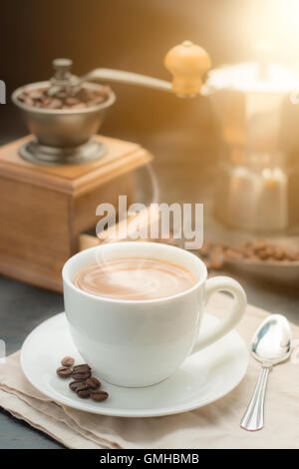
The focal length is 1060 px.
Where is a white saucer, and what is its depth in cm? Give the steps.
Pixel: (137, 401)
Edge pixels: (23, 367), (240, 379)
Size in the image = √((240 - 23)² + (379 - 367)²) = 217 px
Physical size ≈ 14.5 cm
Depth = focal length · physical size / size in the image = 1060 · 14.5 / 217 = 70.8 cm
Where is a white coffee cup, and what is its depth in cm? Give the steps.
Pixel: (147, 321)
Edge pixels: (69, 325), (244, 307)
Size in the image = √((244 - 69)² + (325 - 307)²) = 176 px
Physical size ≈ 11.4 cm
Depth = focal length · physical size / size in the image = 1060 · 11.4 / 176 = 68.7 cm
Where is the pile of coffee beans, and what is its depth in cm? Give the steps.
Pixel: (64, 98)
Edge pixels: (18, 99), (107, 98)
Size in the image = √((107 - 18)² + (99 - 98)²) = 89 px
Physical size ≈ 7.5 cm
Depth = focal length · physical size / size in the image = 1060 · 7.5 / 89 = 89.3 cm
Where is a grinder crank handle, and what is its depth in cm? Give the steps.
Pixel: (175, 63)
Edge pixels: (82, 79), (209, 67)
Size in the image = √((209 - 82)² + (79 - 67)²) = 128 px
Physical size ≈ 10.0 cm
Depth = focal length · physical size / size in the image = 1060 · 10.0 / 128 = 82.8 cm
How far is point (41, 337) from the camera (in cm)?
74.2
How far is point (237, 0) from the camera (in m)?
1.212
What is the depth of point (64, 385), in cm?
69.5
